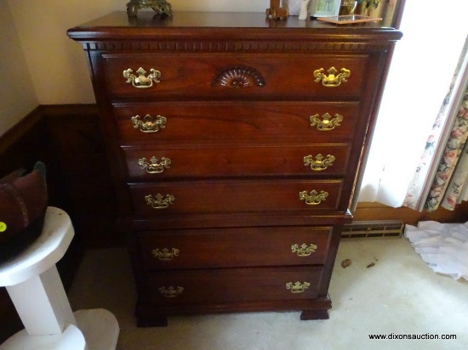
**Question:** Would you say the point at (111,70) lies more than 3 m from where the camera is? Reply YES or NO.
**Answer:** NO.

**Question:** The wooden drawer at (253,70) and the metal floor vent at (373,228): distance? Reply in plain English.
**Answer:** About 1.4 m.

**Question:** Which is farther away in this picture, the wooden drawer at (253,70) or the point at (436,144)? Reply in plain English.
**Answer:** That would be the point at (436,144).

